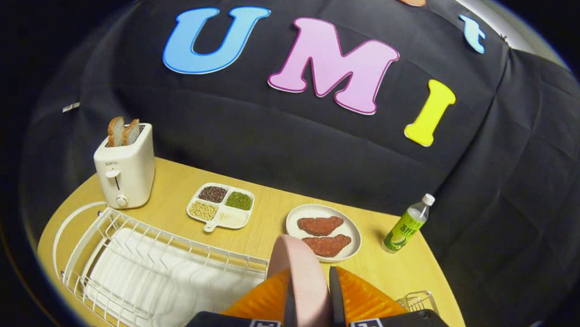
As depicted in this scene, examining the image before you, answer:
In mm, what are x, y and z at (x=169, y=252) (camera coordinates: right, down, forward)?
(-240, 182, 298)

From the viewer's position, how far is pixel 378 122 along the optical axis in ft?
1.96

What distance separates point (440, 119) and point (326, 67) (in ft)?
1.60

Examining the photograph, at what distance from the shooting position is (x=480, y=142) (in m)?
0.61

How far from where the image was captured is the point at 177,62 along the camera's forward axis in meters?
0.46

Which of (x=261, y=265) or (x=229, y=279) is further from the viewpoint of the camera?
(x=261, y=265)

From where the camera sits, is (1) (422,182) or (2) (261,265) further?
(1) (422,182)

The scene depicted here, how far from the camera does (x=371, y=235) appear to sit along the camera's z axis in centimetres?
50.3

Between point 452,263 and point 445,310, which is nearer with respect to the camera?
point 445,310

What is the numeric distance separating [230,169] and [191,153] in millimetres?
150

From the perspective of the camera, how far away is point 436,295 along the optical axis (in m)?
0.29

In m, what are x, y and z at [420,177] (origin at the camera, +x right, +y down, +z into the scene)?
(0.549, 0.053, 0.724)

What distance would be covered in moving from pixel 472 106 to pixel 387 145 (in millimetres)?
497

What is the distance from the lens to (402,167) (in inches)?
27.17

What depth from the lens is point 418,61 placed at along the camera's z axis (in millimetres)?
491

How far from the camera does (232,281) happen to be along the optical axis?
11.15 inches

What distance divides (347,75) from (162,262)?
2.249 feet

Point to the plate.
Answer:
(303, 265)
